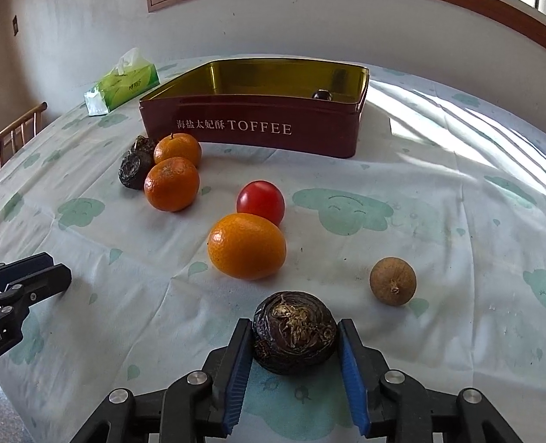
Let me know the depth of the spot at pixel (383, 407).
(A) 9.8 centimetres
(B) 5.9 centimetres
(B) 5.9 centimetres
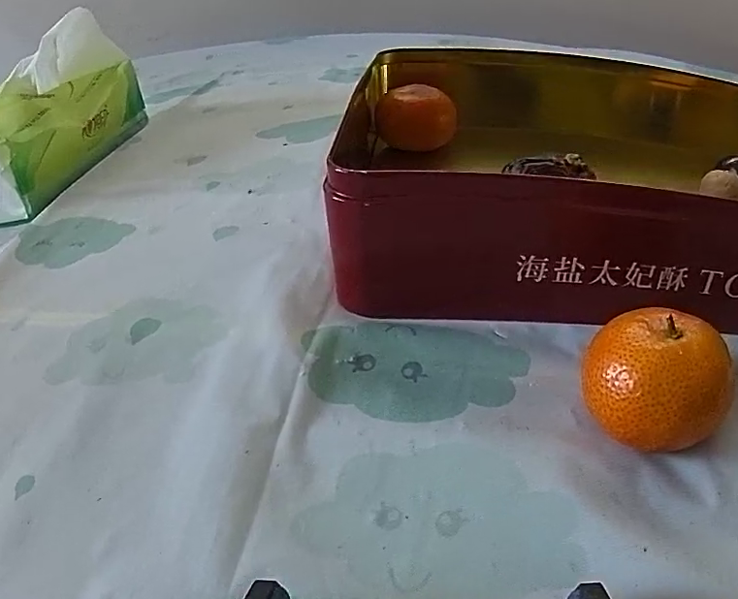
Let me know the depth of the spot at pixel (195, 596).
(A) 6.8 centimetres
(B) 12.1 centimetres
(B) 12.1 centimetres
